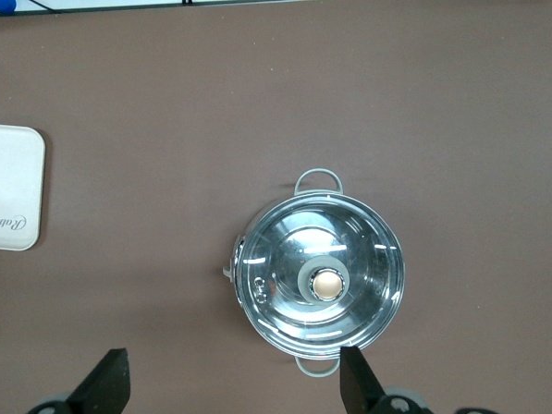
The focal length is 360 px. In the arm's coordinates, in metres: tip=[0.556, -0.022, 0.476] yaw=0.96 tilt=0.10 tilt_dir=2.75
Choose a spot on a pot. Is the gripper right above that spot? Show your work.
Pot: pixel (314, 272)
Where the gripper would land: (254, 258)
Offset right in the image ≈ 0.081 m
Offset up in the image ≈ -0.011 m
Image right, in the arm's axes = (cos(yaw), sin(yaw)) = (cos(0.96), sin(0.96)) = (0.574, 0.819)
Image up, in the arm's axes = (-sin(yaw), cos(yaw)) = (-0.819, 0.574)
Move = offset right × image right + offset up × image up = 0.081 × (0.574, 0.819) + (-0.011) × (-0.819, 0.574) = (0.056, 0.060) m
New position = tip + move = (0.556, -0.022) + (0.056, 0.060) = (0.612, 0.038) m
Distance to move = √(0.056² + 0.060²) = 0.082 m
Lined up (within 0.02 m)? 0.082 ≥ 0.02, so no
